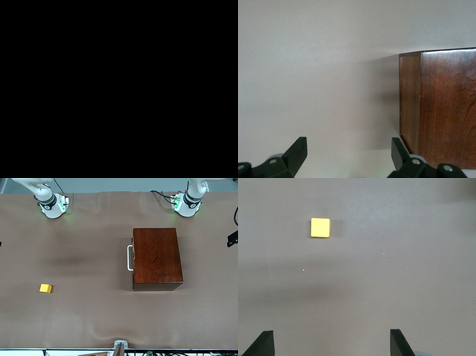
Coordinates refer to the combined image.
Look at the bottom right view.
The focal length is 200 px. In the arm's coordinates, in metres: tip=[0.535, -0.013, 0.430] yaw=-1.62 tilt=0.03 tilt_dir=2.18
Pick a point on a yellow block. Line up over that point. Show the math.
Yellow block: pixel (320, 228)
Where the gripper would land: (344, 261)
Gap right in the picture: about -0.061 m
Gap up in the picture: about 0.099 m
Picture right, in the arm's axes = (cos(yaw), sin(yaw)) = (cos(-1.62), sin(-1.62)) = (-0.049, -0.999)
Picture up, in the arm's axes = (-sin(yaw), cos(yaw)) = (0.999, -0.049)
Move = gap right * picture right + gap up * picture up = -0.061 * (-0.049, -0.999) + 0.099 * (0.999, -0.049) = (0.102, 0.056) m
New position = tip + move = (0.535, -0.013) + (0.102, 0.056) = (0.637, 0.043) m
Distance to move = sqrt(0.102^2 + 0.056^2) = 0.116 m
Lined up to begin with (within 0.02 m)? 0.116 >= 0.02, so no
